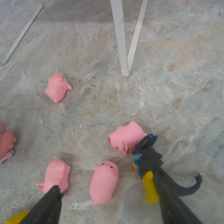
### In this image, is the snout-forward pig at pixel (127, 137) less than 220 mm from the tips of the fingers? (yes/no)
Yes.

